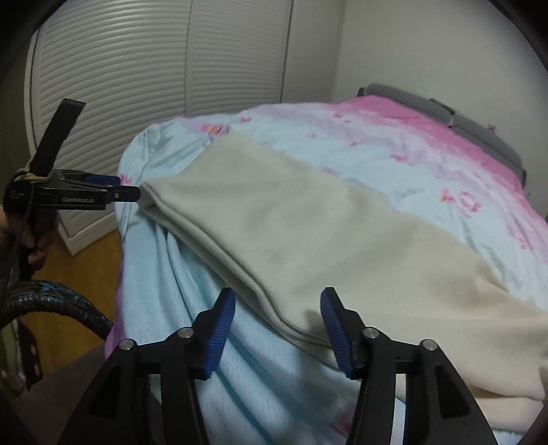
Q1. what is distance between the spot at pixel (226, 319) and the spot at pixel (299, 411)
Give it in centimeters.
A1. ~6.9 centimeters

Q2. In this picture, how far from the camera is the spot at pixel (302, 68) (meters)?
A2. ~1.535 meters

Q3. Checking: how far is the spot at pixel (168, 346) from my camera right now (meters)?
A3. ~0.066 meters

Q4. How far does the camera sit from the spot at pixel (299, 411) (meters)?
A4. ~0.086 meters

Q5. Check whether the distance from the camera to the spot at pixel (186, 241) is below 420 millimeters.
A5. Yes

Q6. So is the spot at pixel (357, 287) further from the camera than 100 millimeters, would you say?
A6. Yes

